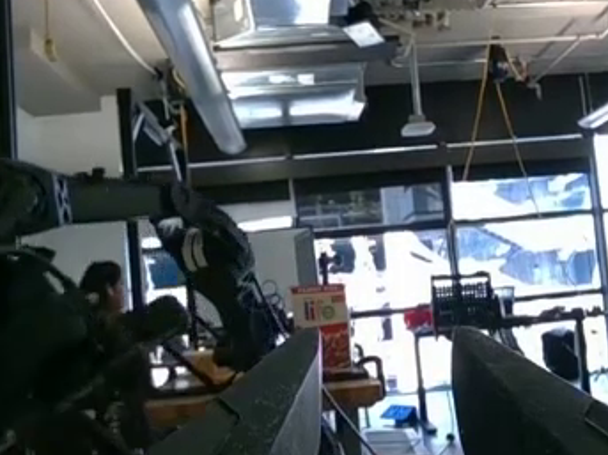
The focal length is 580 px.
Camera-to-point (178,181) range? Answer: 62 cm
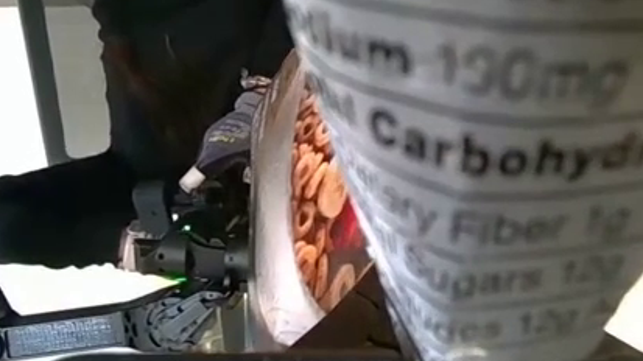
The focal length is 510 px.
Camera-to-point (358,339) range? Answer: 6 cm
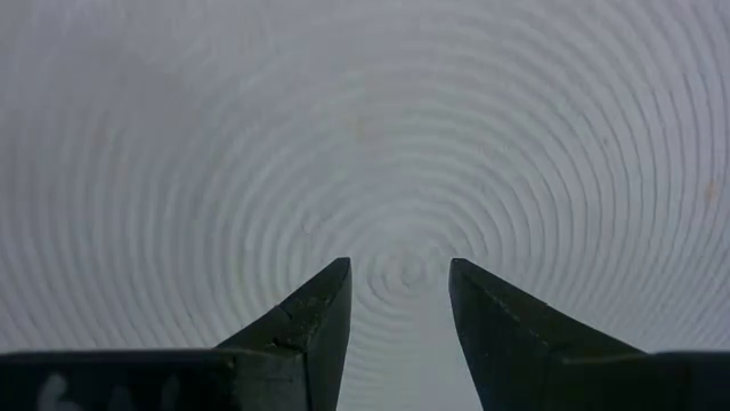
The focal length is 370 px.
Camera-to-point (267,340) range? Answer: 6 cm
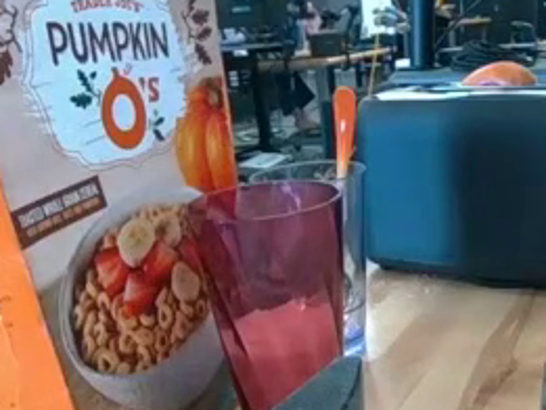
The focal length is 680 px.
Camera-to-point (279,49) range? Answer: 514 cm
